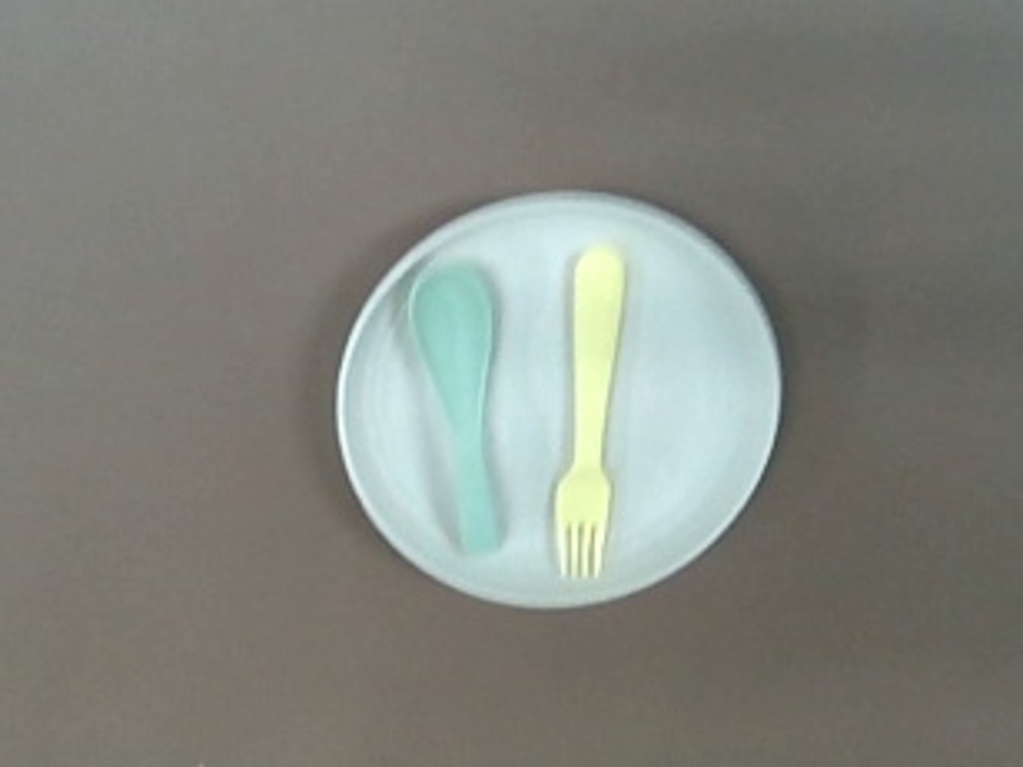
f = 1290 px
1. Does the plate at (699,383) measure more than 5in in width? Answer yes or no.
Yes.
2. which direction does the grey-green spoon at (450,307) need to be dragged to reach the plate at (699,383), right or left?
right
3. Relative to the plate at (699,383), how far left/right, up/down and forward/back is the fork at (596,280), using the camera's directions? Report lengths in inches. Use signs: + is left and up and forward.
(+2.0, +1.8, -0.9)
